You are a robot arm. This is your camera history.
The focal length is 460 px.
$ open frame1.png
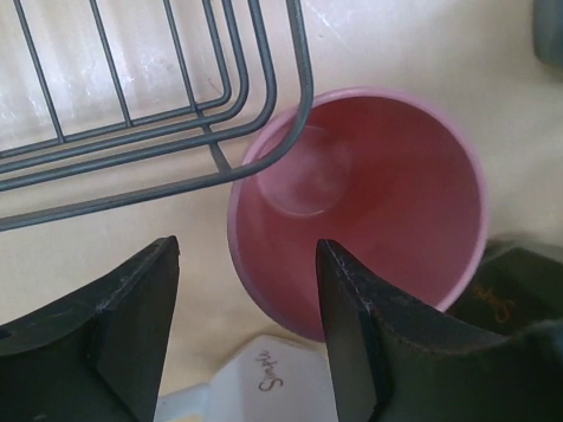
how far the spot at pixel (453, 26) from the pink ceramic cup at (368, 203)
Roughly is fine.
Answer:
Estimated: 4 inches.
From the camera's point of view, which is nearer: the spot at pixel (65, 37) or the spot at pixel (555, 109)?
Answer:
Going with the spot at pixel (65, 37).
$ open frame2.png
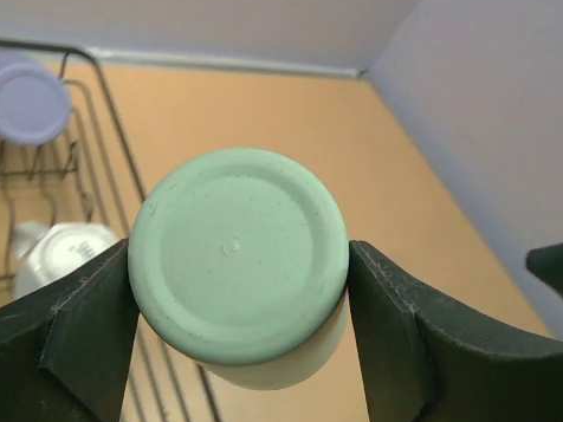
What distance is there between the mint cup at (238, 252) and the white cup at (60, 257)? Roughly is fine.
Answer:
Roughly 8 inches.
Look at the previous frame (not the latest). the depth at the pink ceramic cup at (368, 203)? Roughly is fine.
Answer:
8 inches, roughly.
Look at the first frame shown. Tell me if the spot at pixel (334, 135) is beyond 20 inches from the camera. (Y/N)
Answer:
N
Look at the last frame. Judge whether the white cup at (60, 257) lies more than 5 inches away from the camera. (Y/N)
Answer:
Y
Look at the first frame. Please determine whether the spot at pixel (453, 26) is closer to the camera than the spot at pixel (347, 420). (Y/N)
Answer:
N
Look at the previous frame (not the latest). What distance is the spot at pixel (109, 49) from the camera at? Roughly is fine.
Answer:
Depth: 8 inches.
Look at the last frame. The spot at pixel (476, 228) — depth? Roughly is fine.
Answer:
It's 31 inches away.
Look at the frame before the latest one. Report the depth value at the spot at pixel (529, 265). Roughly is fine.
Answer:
Looks like 8 inches.
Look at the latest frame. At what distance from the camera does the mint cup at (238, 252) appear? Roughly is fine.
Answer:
The depth is 5 inches.
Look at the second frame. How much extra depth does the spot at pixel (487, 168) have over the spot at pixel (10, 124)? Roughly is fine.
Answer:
Around 19 inches, I think.
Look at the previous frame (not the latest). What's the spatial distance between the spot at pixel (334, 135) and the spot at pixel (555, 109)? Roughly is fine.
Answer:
Around 5 inches, point to point.
